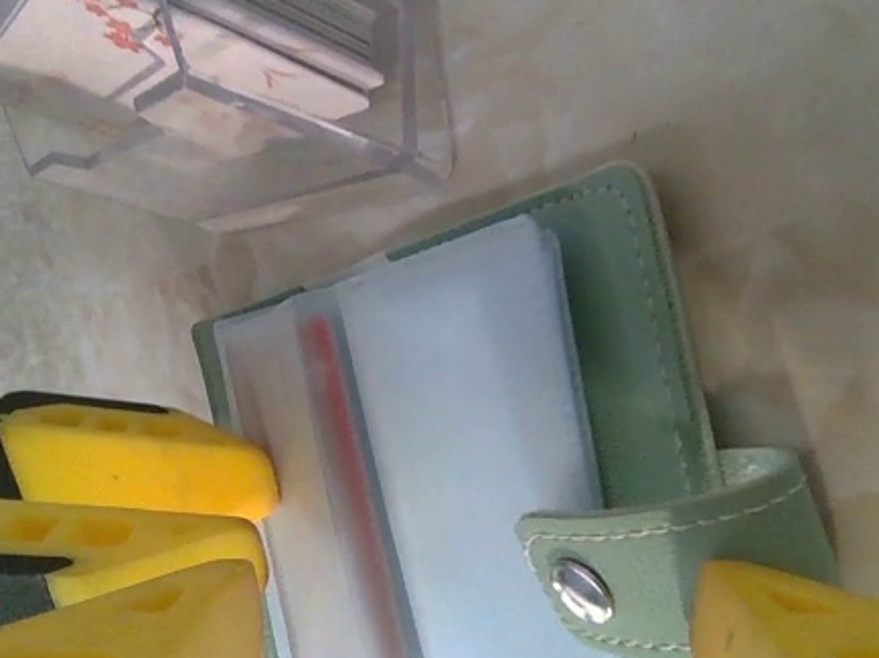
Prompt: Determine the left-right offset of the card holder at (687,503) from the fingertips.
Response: 24 mm right

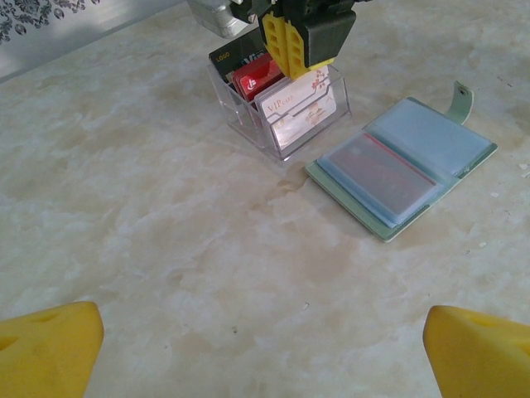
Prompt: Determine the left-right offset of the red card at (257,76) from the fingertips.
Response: 5 mm left

